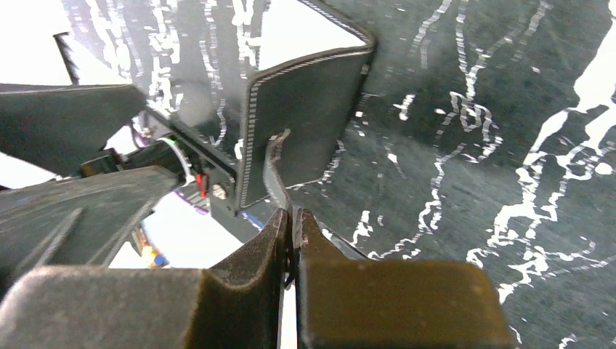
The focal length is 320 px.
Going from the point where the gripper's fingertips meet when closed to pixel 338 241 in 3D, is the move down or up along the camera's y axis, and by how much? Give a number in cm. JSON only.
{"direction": "down", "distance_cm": 3.7}

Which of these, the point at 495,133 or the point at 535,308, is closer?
the point at 495,133

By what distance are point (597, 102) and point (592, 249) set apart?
2.86 inches

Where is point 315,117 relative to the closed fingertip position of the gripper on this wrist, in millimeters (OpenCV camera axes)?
(12, -51, 26)

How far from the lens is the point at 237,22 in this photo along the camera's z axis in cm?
22.9

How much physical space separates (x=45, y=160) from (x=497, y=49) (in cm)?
24.1

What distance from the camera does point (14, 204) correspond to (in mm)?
112

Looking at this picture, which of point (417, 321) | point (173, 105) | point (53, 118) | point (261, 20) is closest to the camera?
point (417, 321)

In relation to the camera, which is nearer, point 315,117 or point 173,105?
point 315,117

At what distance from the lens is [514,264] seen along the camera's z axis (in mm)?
178

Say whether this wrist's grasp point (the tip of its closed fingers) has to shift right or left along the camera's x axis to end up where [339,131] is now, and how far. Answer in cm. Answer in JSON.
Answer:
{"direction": "right", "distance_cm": 2.8}

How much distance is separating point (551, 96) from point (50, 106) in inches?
9.51

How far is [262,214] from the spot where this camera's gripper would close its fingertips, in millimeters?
200

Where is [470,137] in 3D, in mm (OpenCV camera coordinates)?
(83, -21, 161)

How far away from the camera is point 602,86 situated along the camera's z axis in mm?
121

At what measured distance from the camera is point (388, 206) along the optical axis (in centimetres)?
21.8

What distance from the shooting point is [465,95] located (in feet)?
0.503

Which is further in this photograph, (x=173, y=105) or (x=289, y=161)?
(x=173, y=105)

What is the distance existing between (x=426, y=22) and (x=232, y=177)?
0.242 m

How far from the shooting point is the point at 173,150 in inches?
14.26

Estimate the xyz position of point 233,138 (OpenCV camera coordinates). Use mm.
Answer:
(-73, -38, 305)

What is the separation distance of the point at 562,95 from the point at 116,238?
0.201 metres

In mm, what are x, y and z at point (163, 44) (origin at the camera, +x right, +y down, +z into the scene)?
(-143, -131, 308)

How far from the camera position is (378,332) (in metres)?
0.029

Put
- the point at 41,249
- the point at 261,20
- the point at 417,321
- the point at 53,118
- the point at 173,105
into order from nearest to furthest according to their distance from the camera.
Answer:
the point at 417,321 → the point at 41,249 → the point at 53,118 → the point at 261,20 → the point at 173,105

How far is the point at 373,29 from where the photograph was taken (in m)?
0.168

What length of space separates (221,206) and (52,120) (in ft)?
0.775
